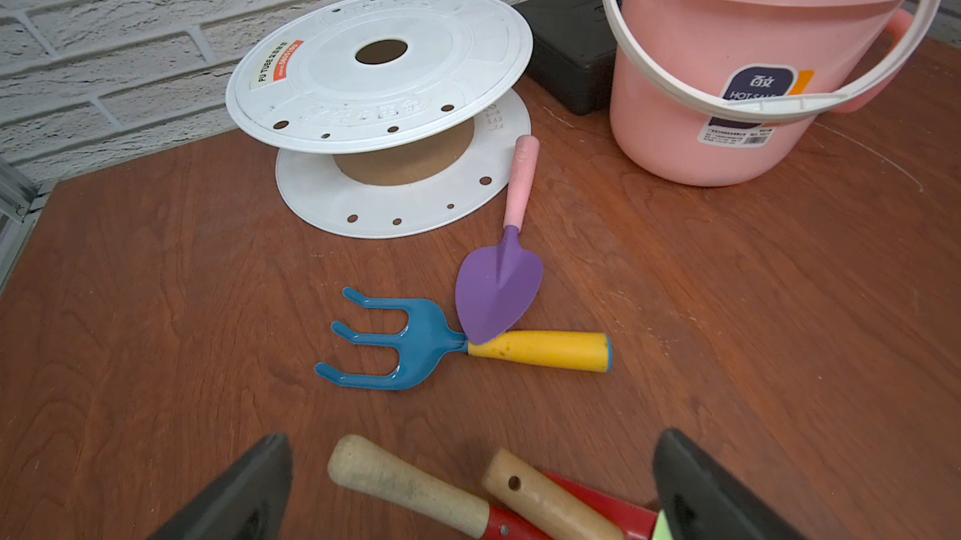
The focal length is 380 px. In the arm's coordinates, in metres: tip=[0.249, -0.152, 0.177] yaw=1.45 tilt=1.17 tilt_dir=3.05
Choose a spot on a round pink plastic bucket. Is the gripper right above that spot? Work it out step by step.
Round pink plastic bucket: at (740, 48)
Going straight down, the gripper lands at: (490, 511)
Offset right in the picture: about 0.176 m
Offset up in the picture: about 0.226 m
Picture right, in the arm's axes = (cos(yaw), sin(yaw)) = (cos(1.45), sin(1.45)) = (0.121, 0.993)
Picture up, in the arm's axes = (-sin(yaw), cos(yaw)) = (-0.993, 0.121)
Move = offset right * picture right + offset up * picture up = 0.176 * (0.121, 0.993) + 0.226 * (-0.993, 0.121) = (-0.203, 0.202) m
Goal = tip + move = (0.249, -0.152) + (-0.203, 0.202) = (0.046, 0.050) m
Length of the move = sqrt((-0.203)^2 + 0.202^2) = 0.286 m
Lined up (within 0.02 m)? 0.286 >= 0.02, so no
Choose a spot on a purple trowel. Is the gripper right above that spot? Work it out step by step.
Purple trowel: at (499, 276)
Going straight down, the gripper lands at: (490, 511)
Offset right in the picture: about 0.012 m
Offset up in the picture: about 0.153 m
Picture right, in the arm's axes = (cos(yaw), sin(yaw)) = (cos(1.45), sin(1.45)) = (0.121, 0.993)
Picture up, in the arm's axes = (-sin(yaw), cos(yaw)) = (-0.993, 0.121)
Move = offset right * picture right + offset up * picture up = 0.012 * (0.121, 0.993) + 0.153 * (-0.993, 0.121) = (-0.150, 0.030) m
Goal = tip + move = (0.249, -0.152) + (-0.150, 0.030) = (0.099, -0.122) m
Length of the move = sqrt((-0.150)^2 + 0.030^2) = 0.153 m
Lined up (within 0.02 m)? 0.153 >= 0.02, so no
